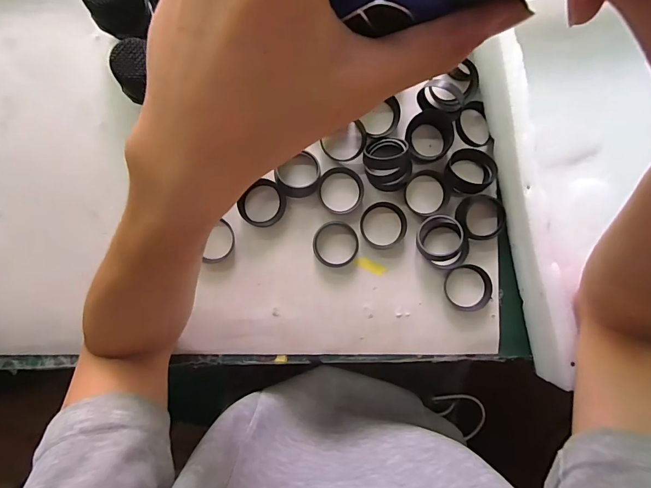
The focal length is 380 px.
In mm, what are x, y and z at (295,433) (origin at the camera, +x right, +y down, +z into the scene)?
(-29, 192, 381)

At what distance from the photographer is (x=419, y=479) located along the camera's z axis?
1.093 feet

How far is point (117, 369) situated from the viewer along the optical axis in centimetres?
27.8

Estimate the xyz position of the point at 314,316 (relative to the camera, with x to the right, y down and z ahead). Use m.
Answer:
(-0.010, 0.069, 0.359)

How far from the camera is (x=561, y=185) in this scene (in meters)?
0.34

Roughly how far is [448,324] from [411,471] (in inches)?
5.49

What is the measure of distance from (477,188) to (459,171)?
27 mm

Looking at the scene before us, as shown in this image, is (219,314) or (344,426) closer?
(219,314)

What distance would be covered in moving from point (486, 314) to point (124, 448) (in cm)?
31.2

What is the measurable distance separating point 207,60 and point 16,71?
365 millimetres

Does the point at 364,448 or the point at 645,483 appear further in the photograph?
the point at 364,448

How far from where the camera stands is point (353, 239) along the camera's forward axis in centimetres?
35.9

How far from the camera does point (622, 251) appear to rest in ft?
0.76

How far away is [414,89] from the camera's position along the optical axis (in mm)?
350

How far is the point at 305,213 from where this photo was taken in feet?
1.18

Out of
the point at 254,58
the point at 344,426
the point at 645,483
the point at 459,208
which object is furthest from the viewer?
the point at 344,426

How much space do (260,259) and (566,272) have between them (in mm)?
276

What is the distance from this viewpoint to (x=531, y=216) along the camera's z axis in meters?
0.32

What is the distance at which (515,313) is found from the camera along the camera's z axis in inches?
14.18

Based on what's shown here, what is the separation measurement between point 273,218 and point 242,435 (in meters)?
0.19

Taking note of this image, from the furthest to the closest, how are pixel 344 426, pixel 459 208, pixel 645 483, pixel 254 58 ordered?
pixel 344 426 > pixel 459 208 > pixel 645 483 > pixel 254 58

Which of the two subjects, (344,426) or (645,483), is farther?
(344,426)

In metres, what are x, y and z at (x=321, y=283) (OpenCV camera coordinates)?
(-0.003, 0.038, 0.360)
